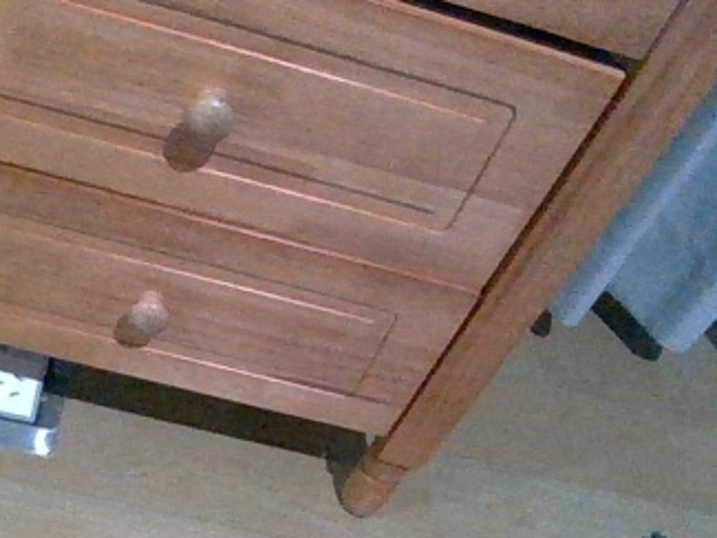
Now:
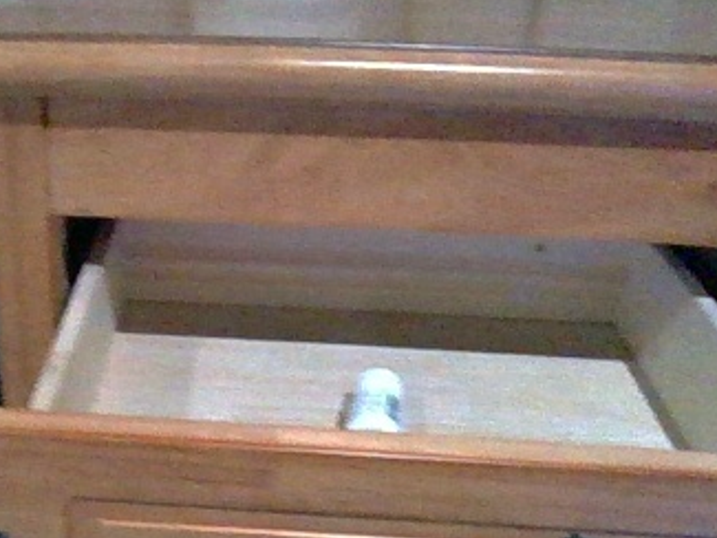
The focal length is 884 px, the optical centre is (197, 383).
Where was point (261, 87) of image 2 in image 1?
out of view
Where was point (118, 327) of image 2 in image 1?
out of view
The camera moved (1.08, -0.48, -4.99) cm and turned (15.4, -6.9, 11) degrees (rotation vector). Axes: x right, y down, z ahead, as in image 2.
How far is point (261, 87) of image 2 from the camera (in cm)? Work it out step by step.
Same point in image 1: out of view, so can't triangulate
Depth by eye ≈ 42.1 cm
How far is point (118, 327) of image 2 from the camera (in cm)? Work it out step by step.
Same point in image 1: out of view, so can't triangulate
Depth by eye ≈ 57.9 cm
